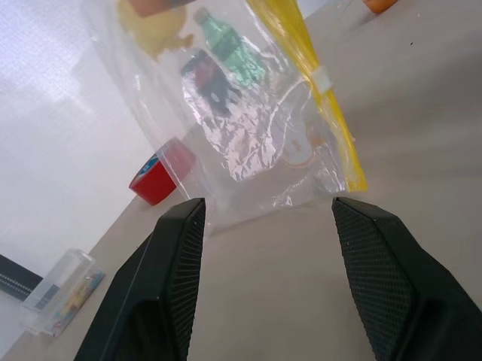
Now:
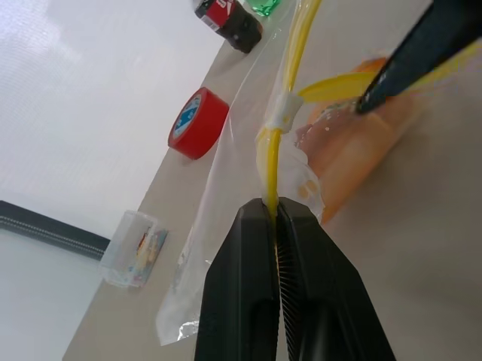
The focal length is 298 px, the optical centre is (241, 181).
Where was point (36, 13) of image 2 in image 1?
[41, 57]
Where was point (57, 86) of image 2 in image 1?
[42, 122]
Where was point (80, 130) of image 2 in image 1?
[53, 166]
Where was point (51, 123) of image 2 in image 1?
[26, 155]
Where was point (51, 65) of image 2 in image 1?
[42, 103]
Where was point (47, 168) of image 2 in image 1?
[8, 199]
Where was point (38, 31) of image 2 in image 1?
[38, 72]
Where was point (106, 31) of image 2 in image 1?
[102, 82]
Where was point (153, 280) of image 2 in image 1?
[72, 328]
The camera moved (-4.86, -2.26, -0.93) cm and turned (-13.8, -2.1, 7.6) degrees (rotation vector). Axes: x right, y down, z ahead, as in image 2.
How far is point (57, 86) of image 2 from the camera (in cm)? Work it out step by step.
Match in image 1: (42, 122)
Lens distortion: small
With the camera's turn undone = (42, 122) rotated by (13.8, 2.1, -7.6) degrees = (33, 73)
Disparity in x = 33 - 57 = -24 px
Pixels from centre = 33 - 241 = -208 px
Depth = (focal length · move right - pixels from centre · move ahead) / disparity = (298 · (-4.86) - (-208) · (-0.93)) / (-24) = (-1448.28 - 193.44) / (-24) = -1641.72 / (-24) = 68.4 cm
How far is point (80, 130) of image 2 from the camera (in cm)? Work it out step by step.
Match in image 1: (53, 166)
Lens distortion: small
With the camera's turn undone = (53, 166) rotated by (13.8, 2.1, -7.6) degrees = (57, 118)
Disparity in x = 57 - 80 = -23 px
Pixels from centre = 57 - 241 = -184 px
Depth = (focal length · move right - pixels from centre · move ahead) / disparity = (298 · (-4.86) - (-184) · (-0.93)) / (-23) = (-1448.28 - 171.12) / (-23) = -1619.4 / (-23) = 70.4 cm
